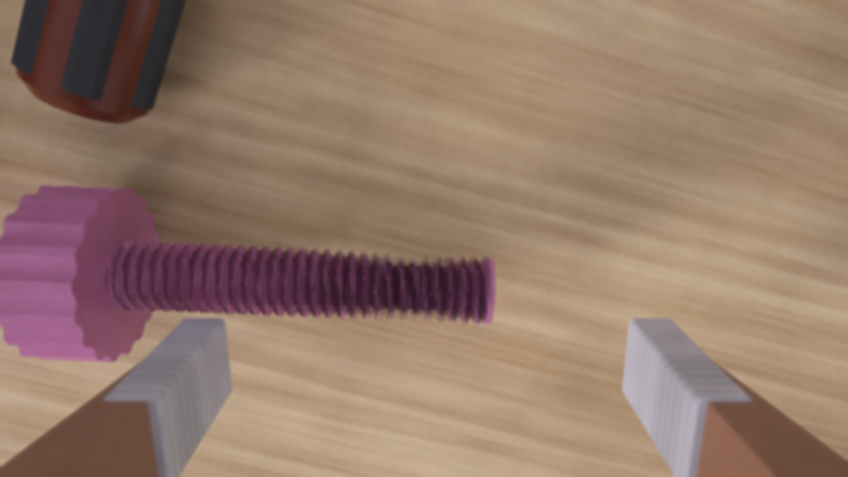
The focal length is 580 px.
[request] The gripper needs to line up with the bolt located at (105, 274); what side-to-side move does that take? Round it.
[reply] 7cm left.
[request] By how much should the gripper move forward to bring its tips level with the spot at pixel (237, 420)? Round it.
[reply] 2cm.
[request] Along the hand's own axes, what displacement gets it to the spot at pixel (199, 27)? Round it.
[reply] 5cm left, then 7cm up, then 2cm forward.
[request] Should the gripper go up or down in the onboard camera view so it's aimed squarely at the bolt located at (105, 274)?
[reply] Up.
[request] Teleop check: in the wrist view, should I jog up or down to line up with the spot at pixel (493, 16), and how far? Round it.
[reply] 7cm up.
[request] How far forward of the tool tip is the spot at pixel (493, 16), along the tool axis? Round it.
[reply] 2cm.
